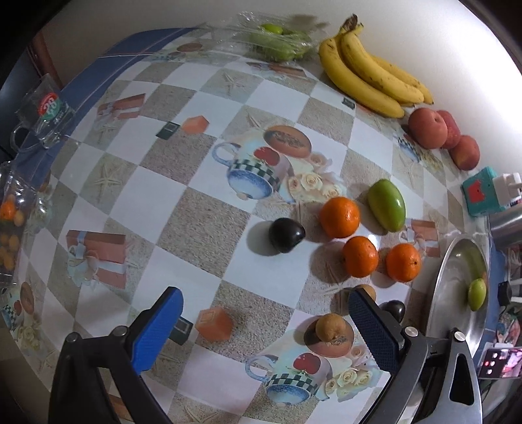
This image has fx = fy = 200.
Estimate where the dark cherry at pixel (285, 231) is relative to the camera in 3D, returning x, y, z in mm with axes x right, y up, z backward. 16, -2, -154
